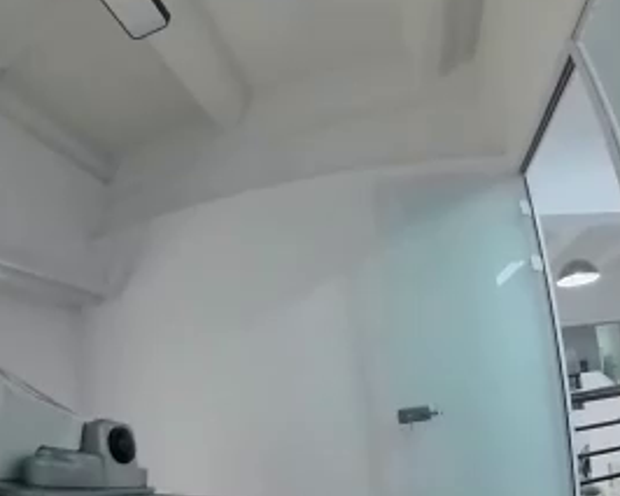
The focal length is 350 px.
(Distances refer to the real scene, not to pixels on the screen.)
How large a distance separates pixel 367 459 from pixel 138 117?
2.851 m

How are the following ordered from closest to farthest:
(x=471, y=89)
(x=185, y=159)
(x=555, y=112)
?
1. (x=555, y=112)
2. (x=471, y=89)
3. (x=185, y=159)

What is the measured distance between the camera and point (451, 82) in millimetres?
2378

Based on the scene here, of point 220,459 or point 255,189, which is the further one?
point 255,189

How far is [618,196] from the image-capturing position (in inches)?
74.06

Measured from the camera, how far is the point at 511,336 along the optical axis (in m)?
1.577

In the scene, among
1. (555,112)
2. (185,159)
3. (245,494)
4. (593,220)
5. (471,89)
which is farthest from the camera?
(185,159)

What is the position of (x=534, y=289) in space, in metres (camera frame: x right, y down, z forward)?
(1.185, 0.166, 1.638)

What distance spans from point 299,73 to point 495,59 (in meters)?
1.336

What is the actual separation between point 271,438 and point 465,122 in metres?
2.269

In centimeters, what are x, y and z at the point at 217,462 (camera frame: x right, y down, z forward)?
(-60.1, 116.9, 183.4)

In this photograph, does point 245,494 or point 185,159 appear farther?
point 185,159

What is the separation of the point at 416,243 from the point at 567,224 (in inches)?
46.62

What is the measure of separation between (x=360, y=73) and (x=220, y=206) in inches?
52.70

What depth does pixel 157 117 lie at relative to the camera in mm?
2805

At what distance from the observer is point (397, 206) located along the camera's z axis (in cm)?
206.7

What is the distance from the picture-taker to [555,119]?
1.507 m

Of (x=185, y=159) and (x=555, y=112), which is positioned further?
(x=185, y=159)

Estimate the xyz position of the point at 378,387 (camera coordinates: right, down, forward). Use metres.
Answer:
(0.331, 0.708, 1.696)

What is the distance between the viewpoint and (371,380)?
5.649 ft

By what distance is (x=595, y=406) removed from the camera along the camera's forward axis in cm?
152.6

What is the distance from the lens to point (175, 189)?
2.672 metres

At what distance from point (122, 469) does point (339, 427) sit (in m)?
1.766
